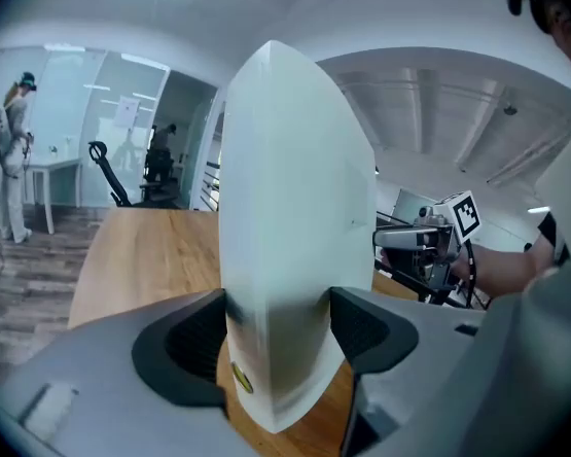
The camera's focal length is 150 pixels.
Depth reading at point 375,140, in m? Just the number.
4.70
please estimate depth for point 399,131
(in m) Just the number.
3.52
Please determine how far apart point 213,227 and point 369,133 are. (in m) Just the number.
5.83
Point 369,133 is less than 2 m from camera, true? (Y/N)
N
